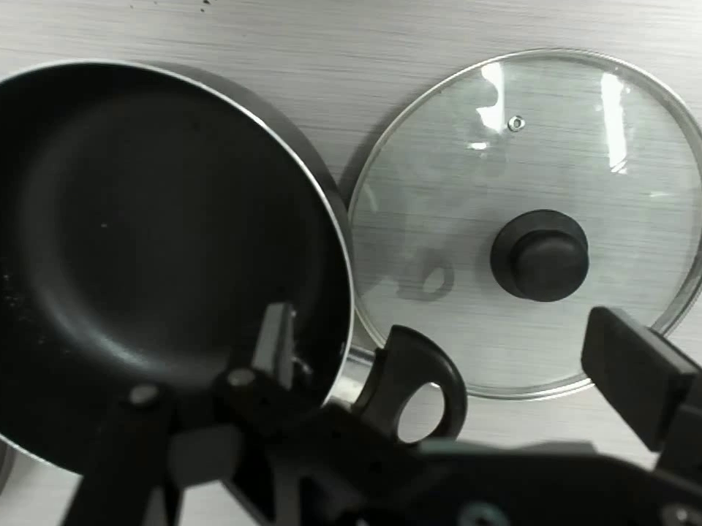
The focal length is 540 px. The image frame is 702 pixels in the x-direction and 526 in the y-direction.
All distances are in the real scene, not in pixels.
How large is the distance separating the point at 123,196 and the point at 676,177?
373mm

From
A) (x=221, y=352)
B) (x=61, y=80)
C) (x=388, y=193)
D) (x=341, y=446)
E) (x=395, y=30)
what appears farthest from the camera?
(x=221, y=352)

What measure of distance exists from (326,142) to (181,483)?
0.280 m

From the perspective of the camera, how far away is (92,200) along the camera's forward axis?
0.372m

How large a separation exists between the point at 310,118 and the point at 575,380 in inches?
10.89

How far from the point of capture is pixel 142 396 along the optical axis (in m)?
0.104

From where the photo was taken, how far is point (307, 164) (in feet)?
0.883

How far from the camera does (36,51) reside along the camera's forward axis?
342 millimetres

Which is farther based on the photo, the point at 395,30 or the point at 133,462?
the point at 395,30

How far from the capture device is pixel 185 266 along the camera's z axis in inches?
15.30

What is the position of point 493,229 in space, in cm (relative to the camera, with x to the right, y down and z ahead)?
(9.9, -2.4, 37.7)

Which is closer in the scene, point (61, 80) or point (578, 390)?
point (61, 80)

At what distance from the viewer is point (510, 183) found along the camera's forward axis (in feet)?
1.193

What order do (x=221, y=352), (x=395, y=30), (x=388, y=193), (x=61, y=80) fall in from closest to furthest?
(x=61, y=80), (x=395, y=30), (x=388, y=193), (x=221, y=352)

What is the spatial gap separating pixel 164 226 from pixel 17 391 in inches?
5.58

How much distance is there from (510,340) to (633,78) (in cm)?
19.3

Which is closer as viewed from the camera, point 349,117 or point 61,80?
point 61,80

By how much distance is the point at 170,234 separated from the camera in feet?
1.248

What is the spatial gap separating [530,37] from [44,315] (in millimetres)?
381

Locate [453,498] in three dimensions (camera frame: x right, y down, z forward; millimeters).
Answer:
(14, 33, 76)

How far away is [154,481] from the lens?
86 mm

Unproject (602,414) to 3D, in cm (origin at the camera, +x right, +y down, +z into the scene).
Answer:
(19.8, 12.0, 42.9)

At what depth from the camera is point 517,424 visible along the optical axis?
43.4 centimetres
